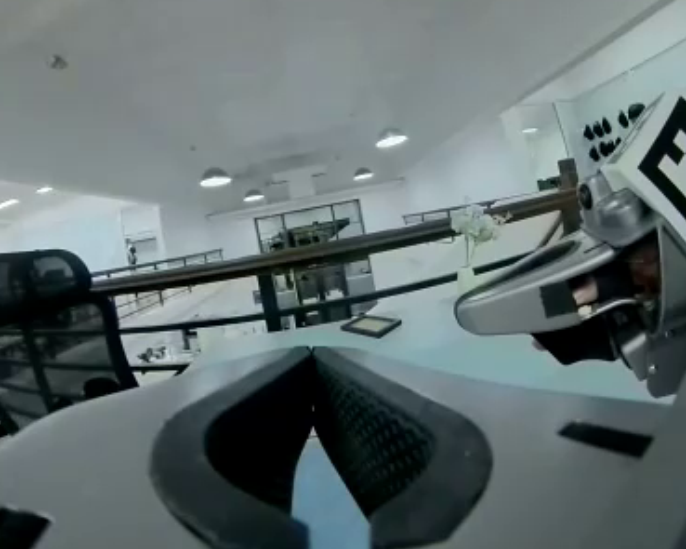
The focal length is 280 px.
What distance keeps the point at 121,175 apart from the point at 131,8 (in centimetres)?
257.2

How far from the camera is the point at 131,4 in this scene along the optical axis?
4.419ft

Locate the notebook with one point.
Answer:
(328, 514)

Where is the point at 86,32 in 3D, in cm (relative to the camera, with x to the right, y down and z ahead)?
(-251.8, -222.4, 138.5)

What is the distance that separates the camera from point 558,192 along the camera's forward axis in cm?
106.5

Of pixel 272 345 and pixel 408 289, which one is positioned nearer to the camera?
pixel 272 345

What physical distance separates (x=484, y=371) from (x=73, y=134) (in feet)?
13.332

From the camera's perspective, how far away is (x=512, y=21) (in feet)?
6.477

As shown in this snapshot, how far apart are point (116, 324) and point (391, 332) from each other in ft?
2.788

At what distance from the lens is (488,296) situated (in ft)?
0.560

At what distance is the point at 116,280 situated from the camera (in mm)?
957

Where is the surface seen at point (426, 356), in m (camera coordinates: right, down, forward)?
(0.187, 0.187, 0.636)

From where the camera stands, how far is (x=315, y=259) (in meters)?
1.019

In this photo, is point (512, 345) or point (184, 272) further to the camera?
point (184, 272)

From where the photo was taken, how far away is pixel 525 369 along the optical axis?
1.601ft

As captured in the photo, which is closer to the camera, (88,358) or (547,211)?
(88,358)

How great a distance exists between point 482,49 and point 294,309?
3576 mm

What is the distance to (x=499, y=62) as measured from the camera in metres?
2.622
